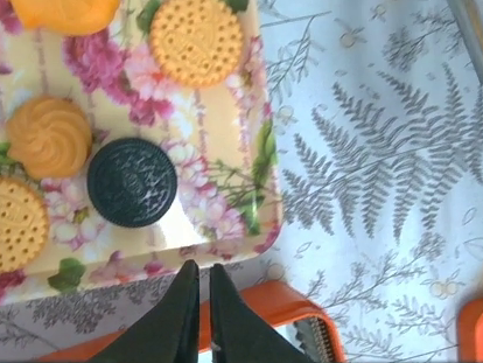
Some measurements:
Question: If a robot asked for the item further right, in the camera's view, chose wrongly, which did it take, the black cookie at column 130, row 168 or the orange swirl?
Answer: The orange swirl.

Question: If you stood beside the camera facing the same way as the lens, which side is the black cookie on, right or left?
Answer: Left.

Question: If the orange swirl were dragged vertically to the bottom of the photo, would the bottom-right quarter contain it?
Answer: No.

